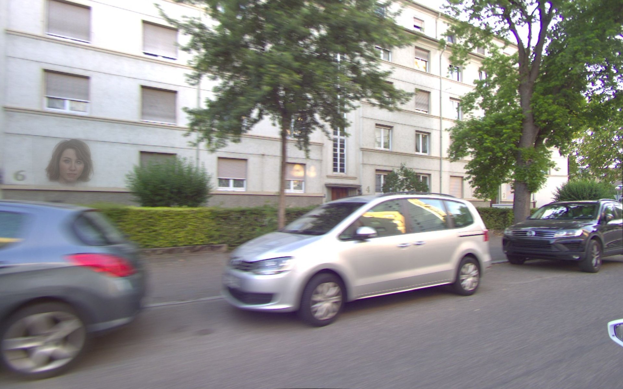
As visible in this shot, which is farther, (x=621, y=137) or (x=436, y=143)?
(x=621, y=137)

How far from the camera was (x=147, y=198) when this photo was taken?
11.4 m

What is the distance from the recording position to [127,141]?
14646 mm

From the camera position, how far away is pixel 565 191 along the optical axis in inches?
1114

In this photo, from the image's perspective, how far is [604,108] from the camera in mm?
14824

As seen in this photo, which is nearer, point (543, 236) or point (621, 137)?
point (543, 236)

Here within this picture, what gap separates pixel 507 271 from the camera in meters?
7.51

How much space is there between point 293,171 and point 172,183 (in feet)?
27.9

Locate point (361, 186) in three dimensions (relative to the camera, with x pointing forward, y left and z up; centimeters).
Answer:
(2098, -310, 66)

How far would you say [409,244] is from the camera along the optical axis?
4773mm

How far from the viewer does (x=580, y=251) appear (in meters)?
7.27

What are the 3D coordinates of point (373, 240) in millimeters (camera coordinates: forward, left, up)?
(4492, -843, -588)

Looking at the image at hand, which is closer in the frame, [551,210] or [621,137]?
[551,210]

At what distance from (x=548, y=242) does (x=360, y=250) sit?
6.00 meters

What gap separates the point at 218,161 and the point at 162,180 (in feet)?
18.2

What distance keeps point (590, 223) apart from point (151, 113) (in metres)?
16.9

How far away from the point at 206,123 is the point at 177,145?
811 cm

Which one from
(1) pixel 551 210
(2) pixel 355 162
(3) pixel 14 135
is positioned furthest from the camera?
(2) pixel 355 162

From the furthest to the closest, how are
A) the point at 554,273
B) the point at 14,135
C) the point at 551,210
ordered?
the point at 14,135 → the point at 551,210 → the point at 554,273

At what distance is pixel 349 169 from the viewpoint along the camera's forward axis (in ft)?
68.3

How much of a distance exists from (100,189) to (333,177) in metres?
12.2

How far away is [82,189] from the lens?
1378cm

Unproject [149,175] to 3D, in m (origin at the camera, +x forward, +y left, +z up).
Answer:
(11.14, 5.72, 0.70)
